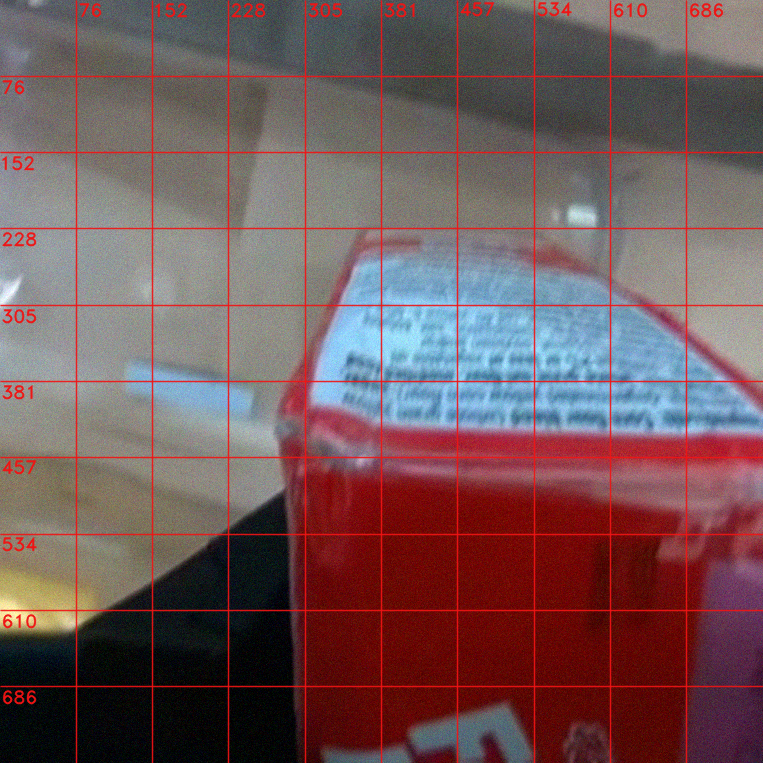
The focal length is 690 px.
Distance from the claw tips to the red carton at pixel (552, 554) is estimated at 5.8 cm.
